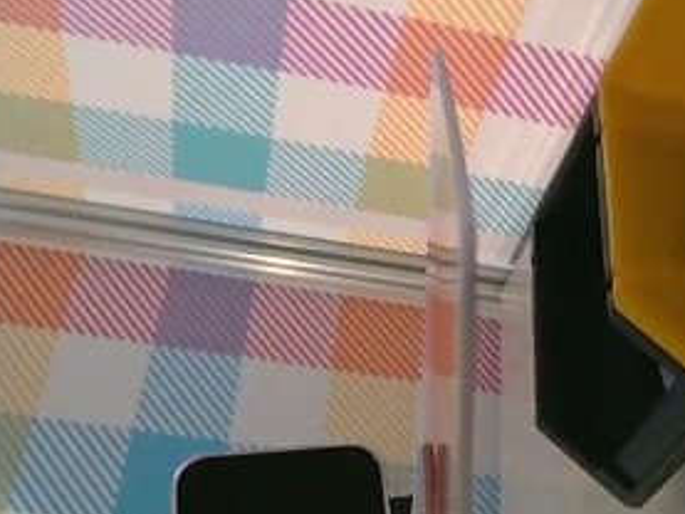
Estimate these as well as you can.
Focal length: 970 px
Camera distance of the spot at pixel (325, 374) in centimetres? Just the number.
97.1

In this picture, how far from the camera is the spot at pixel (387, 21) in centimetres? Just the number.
74.7

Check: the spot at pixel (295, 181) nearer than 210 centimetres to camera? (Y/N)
Y

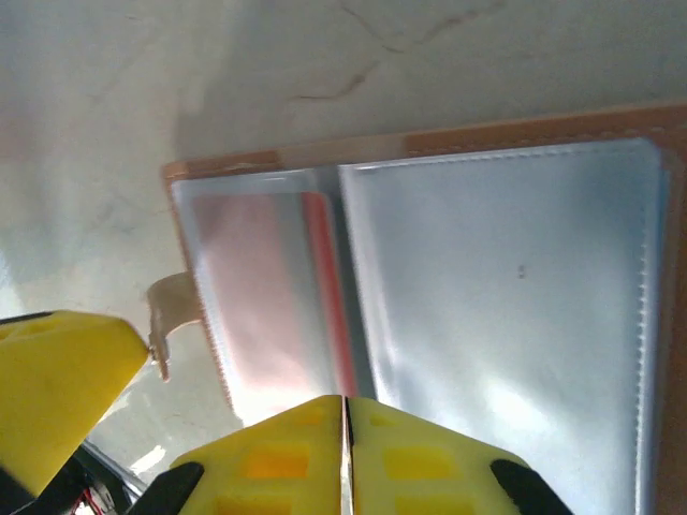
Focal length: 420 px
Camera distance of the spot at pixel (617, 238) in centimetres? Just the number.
7.1

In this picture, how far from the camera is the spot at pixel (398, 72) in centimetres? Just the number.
9.0

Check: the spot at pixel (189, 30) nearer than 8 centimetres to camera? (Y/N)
N

